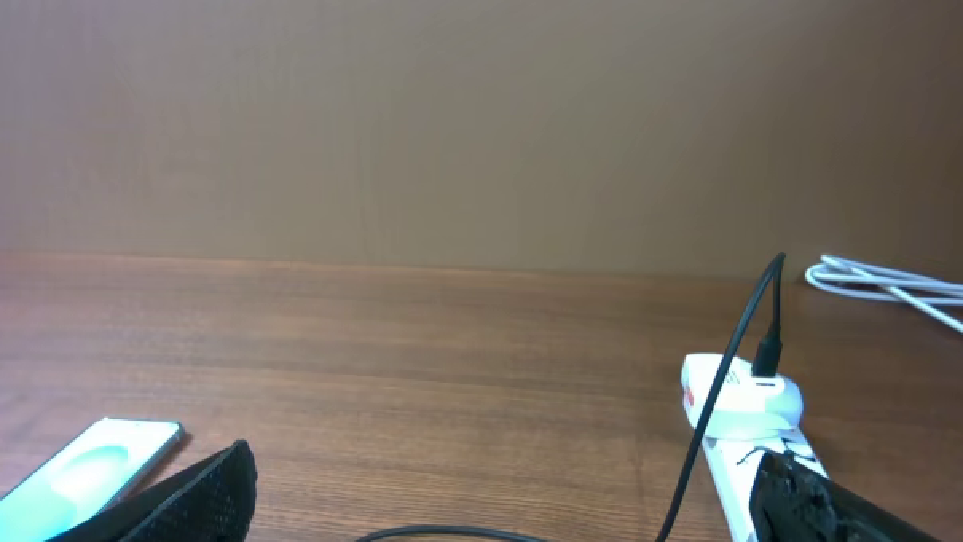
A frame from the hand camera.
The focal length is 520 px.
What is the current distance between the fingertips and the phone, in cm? approximately 36.7 cm
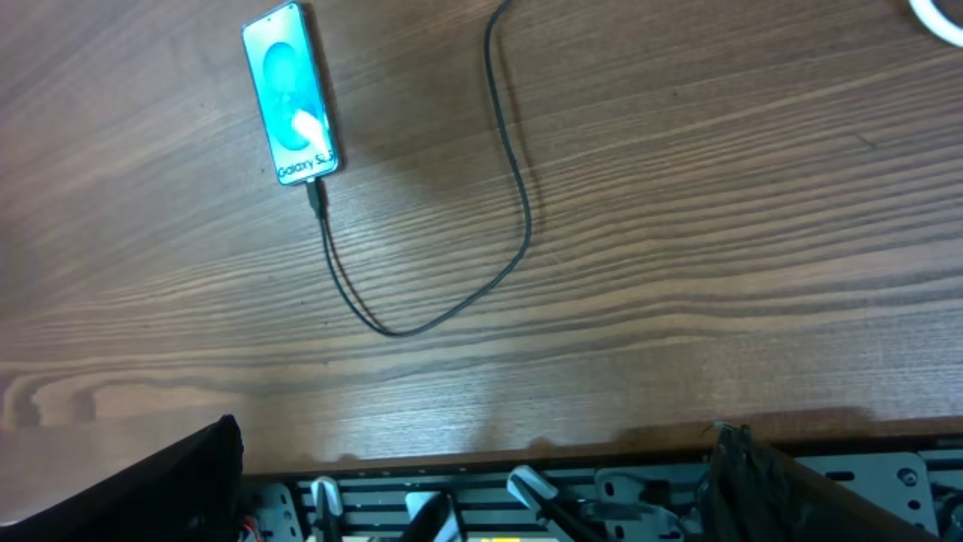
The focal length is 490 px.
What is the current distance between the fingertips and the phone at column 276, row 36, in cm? approximately 43.9 cm
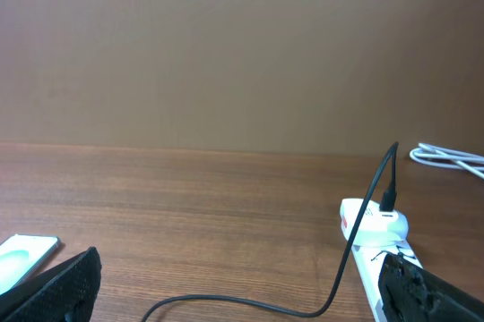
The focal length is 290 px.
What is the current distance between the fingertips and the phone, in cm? approximately 36.9 cm
